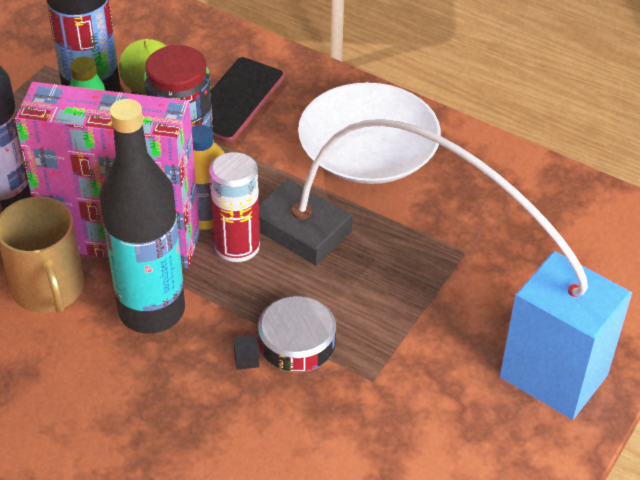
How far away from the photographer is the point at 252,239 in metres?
1.521

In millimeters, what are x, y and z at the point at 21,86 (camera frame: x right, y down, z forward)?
(-393, -202, 1744)

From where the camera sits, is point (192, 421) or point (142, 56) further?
point (142, 56)

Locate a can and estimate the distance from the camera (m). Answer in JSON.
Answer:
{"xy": [297, 334], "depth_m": 1.429}

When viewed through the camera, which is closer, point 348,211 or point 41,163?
point 41,163

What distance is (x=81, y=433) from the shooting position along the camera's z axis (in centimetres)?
138.4

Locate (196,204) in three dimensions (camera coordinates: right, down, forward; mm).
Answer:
(-143, -41, 1533)

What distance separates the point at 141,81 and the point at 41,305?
1.172 feet

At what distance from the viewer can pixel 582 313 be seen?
1314 mm

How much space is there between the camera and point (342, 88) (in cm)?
169.0

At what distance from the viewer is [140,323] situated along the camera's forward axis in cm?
146.1

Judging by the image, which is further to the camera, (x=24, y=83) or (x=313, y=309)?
(x=24, y=83)

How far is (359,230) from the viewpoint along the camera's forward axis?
158.0 centimetres

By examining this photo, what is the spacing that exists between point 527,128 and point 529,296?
1.722 meters

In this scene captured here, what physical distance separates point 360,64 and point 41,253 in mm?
1820

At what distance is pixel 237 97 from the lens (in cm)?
172.2

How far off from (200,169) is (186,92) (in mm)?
100

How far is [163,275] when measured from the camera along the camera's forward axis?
1.410 meters
